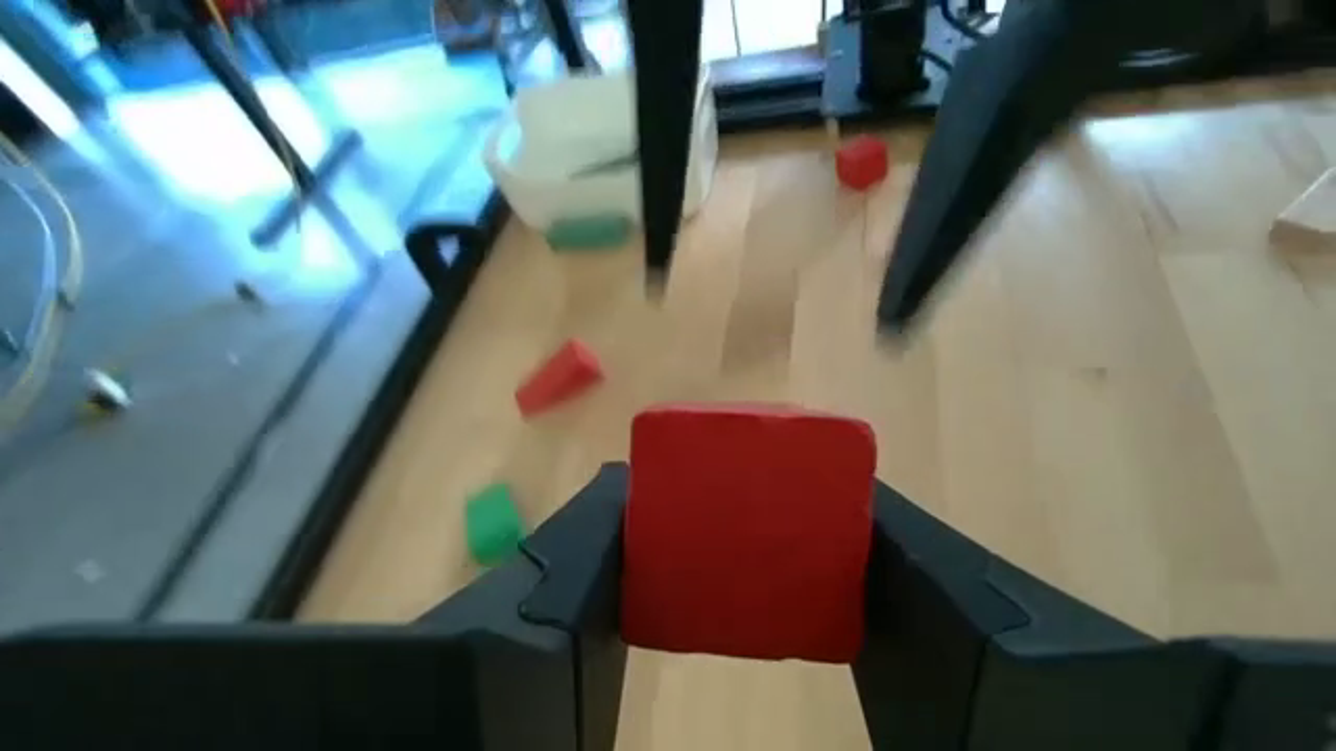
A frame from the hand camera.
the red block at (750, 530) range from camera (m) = 0.082
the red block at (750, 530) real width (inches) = 1.2
